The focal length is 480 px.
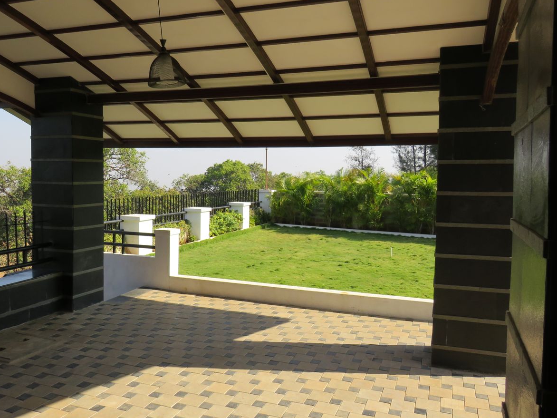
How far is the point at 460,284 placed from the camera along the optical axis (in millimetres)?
6015

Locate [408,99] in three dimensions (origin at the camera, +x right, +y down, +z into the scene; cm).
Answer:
(193, -163, 705)

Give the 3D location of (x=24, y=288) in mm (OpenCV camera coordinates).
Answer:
(-3972, 1239, 7382)

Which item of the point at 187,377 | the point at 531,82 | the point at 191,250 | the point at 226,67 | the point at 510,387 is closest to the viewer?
the point at 531,82

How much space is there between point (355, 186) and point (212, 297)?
12.1m

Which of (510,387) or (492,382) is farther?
(492,382)

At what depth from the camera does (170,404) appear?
16.3 feet

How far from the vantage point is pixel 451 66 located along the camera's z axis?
5.80 meters

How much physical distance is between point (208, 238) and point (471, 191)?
11974mm

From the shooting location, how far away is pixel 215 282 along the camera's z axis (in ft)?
30.4

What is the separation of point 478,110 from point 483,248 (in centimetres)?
169

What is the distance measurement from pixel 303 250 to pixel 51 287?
890 centimetres

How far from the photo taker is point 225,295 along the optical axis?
30.2ft

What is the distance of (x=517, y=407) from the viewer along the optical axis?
191cm

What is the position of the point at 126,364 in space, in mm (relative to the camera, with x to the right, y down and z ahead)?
(-1911, 1946, 5982)

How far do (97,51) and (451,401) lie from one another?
638cm

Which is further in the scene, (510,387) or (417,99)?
(417,99)

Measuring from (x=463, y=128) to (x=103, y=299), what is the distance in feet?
24.4

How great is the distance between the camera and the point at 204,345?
21.9 ft

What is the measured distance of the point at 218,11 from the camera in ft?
18.2

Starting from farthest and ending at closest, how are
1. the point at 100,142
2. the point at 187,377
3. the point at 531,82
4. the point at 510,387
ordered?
the point at 100,142, the point at 187,377, the point at 510,387, the point at 531,82

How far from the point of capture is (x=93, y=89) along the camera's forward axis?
802 cm

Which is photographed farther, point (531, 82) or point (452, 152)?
point (452, 152)
